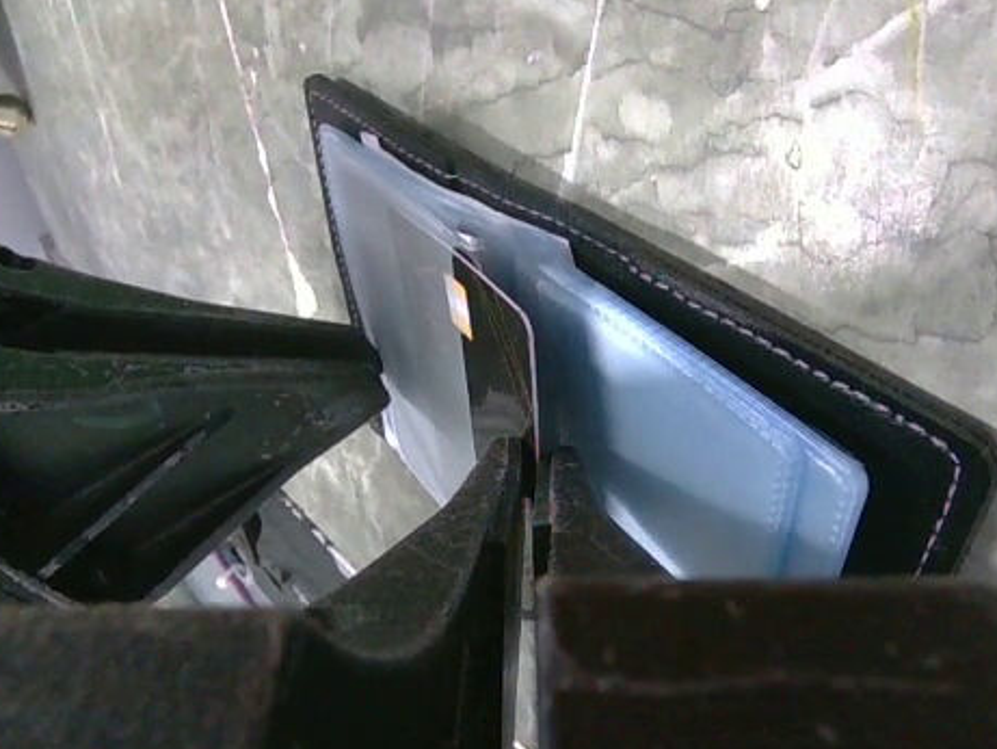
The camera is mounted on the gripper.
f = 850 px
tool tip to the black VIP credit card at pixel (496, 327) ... 2.4 cm
